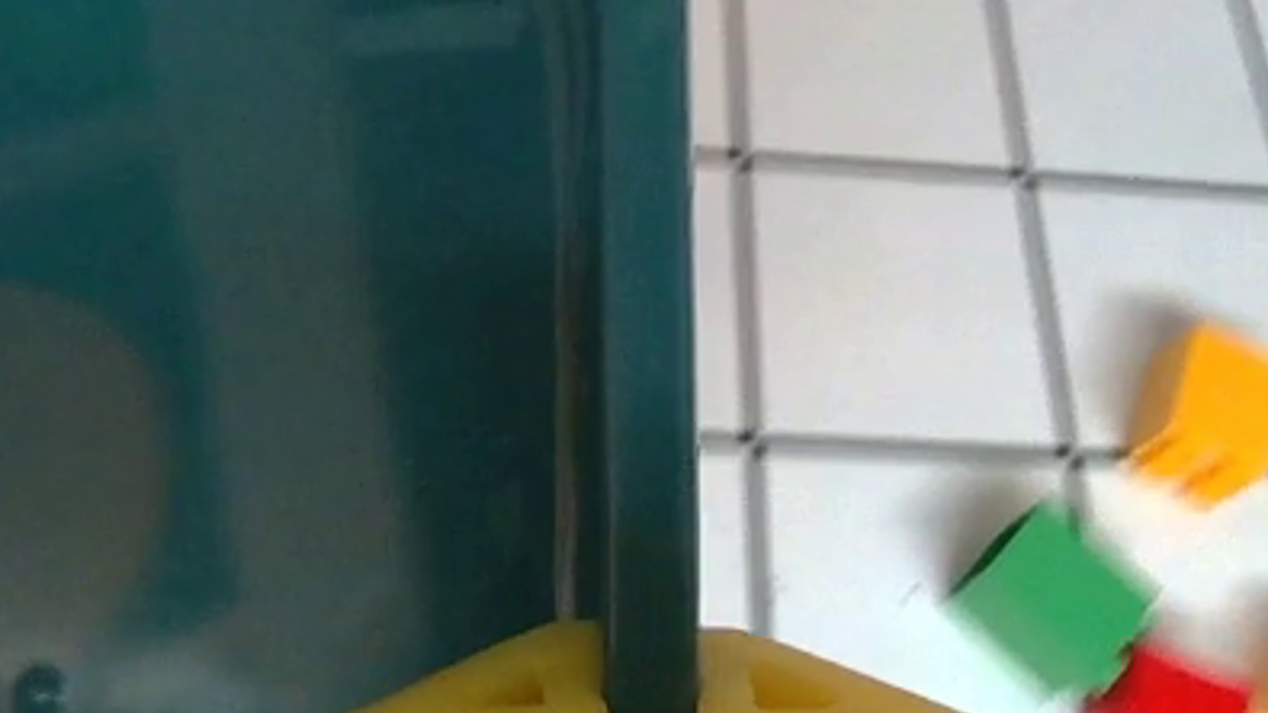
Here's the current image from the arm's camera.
<question>Is the width of the small green brick at [1044, 592] smaller than 2 centimetres? True or false?</question>
<answer>False</answer>
<question>Determine whether the small green brick at [1044, 592] must move left or right to become horizontally centred in the image.</question>
<answer>Left</answer>
